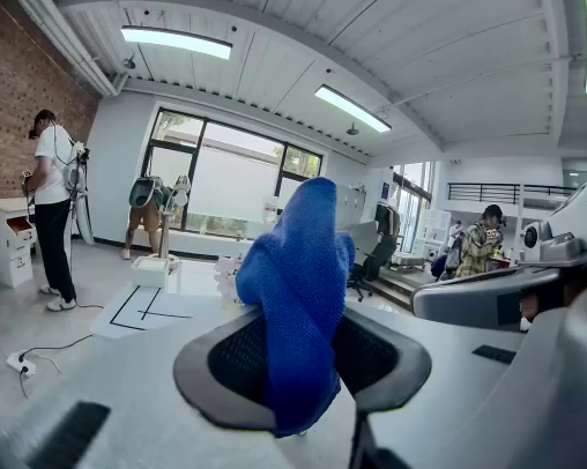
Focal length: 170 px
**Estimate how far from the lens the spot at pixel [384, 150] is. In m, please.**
3.44 metres

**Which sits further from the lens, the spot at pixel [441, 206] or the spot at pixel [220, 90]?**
The spot at pixel [441, 206]

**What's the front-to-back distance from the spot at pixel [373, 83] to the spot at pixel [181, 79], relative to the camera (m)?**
0.44 metres

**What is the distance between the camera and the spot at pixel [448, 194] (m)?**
6.69 metres

